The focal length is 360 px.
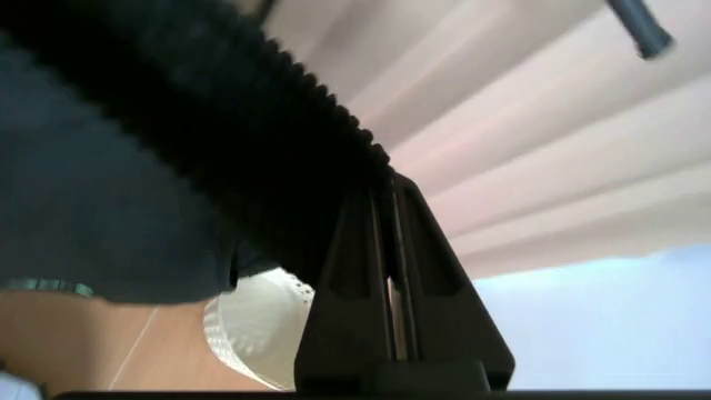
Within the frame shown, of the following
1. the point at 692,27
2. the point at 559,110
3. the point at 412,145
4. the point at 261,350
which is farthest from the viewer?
the point at 261,350

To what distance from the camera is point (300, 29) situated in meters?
0.714

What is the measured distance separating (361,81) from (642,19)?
0.528 meters

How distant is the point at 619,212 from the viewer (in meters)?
0.864

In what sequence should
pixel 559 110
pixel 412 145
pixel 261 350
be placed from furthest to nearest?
1. pixel 261 350
2. pixel 412 145
3. pixel 559 110

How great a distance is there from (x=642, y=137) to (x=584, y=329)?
20.53 inches

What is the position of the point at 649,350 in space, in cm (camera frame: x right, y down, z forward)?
(66.8, 34.0, 80.2)

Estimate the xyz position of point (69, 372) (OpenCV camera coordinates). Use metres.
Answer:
(-0.725, 0.444, 0.916)

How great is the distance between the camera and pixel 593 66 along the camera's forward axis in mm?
591

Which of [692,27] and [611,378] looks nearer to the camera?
[692,27]

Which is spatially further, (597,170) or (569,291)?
(569,291)

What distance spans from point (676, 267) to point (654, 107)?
45.4cm

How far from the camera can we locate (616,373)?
83.0cm

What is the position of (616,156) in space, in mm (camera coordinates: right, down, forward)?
(539, -89, 731)

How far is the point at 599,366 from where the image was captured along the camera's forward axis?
862mm

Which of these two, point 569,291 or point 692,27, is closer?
point 692,27

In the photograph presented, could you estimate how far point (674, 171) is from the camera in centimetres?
72.2

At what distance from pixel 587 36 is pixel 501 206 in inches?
19.61

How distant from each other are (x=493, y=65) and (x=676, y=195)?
521 mm

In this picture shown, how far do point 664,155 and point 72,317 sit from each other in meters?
1.441

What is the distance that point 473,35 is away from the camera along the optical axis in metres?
0.609

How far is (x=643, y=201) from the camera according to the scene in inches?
31.98

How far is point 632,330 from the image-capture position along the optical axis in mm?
843
